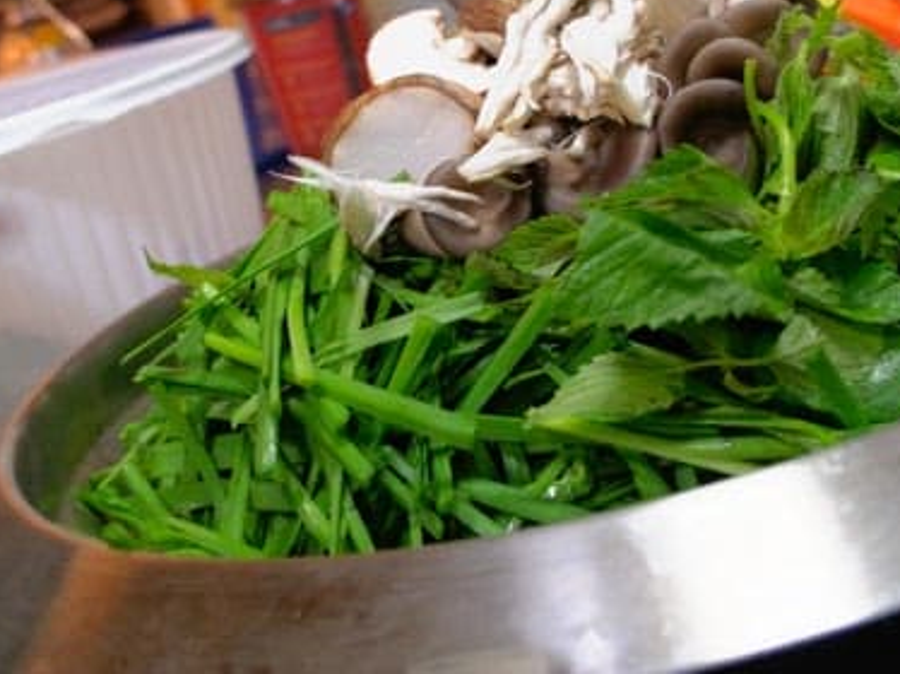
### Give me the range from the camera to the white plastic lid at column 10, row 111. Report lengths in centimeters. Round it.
Depth: 72cm.

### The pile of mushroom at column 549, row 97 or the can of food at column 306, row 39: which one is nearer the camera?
It looks like the pile of mushroom is nearer.

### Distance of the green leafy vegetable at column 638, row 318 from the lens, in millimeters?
Maybe 440mm.

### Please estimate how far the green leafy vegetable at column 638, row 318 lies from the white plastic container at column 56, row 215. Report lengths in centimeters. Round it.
Somewhere around 32cm.

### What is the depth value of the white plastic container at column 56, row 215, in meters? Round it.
0.69m, roughly.

